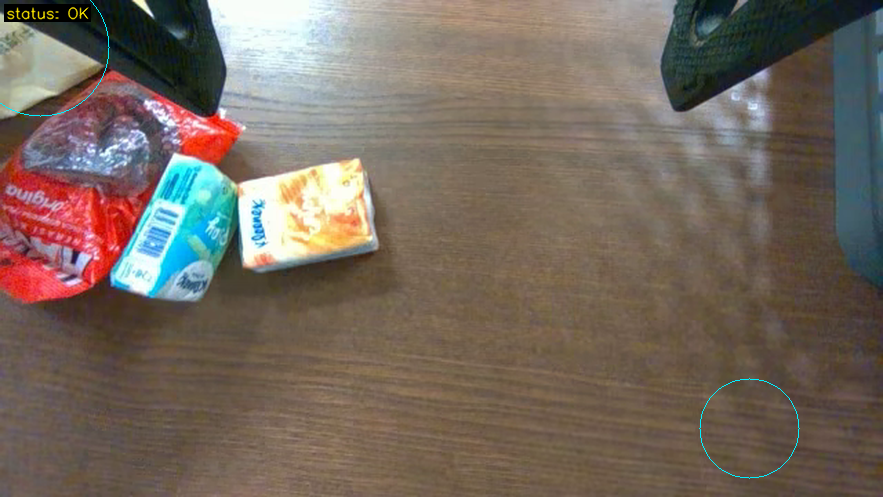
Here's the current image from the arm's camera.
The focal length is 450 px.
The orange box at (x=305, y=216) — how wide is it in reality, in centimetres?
About 5.5 cm across.
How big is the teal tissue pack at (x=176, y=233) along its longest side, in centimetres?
Looks like 7.6 cm.
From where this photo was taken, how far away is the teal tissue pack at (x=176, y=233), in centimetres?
Roughly 23.2 cm from the viewpoint.
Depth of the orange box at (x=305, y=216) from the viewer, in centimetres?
Somewhere near 25.8 cm.
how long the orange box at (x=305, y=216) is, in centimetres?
Best guess, 7.8 cm.
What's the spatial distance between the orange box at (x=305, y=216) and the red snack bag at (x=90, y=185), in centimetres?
roughly 12.5 cm
